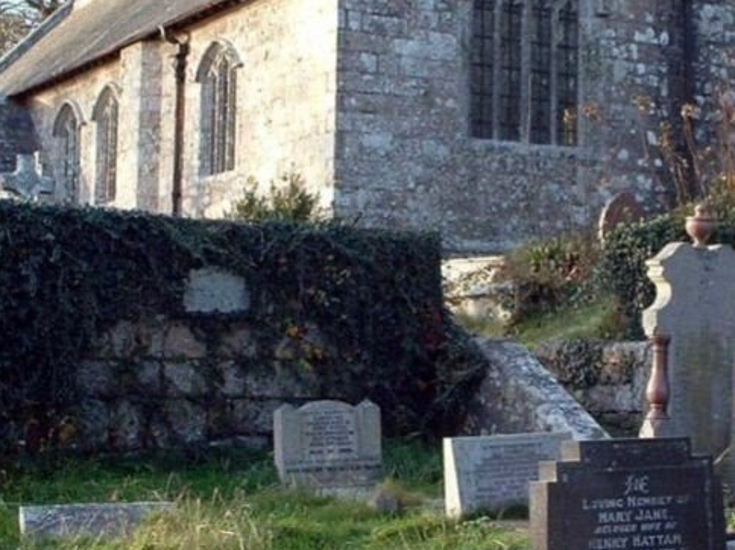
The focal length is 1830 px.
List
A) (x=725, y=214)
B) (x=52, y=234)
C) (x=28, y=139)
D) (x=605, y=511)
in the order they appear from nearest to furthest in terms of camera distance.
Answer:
(x=605, y=511)
(x=52, y=234)
(x=725, y=214)
(x=28, y=139)

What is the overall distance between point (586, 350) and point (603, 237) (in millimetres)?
2224

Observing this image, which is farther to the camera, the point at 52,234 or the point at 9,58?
the point at 9,58

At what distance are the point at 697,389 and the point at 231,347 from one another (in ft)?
13.2

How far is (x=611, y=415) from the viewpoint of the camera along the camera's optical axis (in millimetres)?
15768

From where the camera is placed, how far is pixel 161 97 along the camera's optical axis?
86.7ft

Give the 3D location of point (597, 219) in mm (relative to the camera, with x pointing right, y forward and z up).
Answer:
(2823, 22367, 678)

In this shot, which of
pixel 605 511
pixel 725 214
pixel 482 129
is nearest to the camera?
pixel 605 511

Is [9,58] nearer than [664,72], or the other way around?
[664,72]

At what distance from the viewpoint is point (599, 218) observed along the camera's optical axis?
71.1 feet

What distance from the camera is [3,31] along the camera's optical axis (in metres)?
39.2

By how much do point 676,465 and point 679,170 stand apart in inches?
617

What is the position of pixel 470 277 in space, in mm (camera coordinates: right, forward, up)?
(1088, 19415, -24)

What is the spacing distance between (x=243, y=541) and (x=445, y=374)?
6.09 m

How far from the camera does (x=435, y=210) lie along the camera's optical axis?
22.1 meters

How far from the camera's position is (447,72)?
22.3 meters

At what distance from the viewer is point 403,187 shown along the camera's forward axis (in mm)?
21975

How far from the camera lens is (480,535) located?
10463 millimetres

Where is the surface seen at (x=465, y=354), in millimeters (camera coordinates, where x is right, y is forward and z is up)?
(824, 15405, -668)

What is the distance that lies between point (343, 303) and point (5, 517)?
468 centimetres

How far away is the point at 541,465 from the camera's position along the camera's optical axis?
7428 mm

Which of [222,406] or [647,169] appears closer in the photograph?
[222,406]

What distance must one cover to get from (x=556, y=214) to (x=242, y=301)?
865 cm
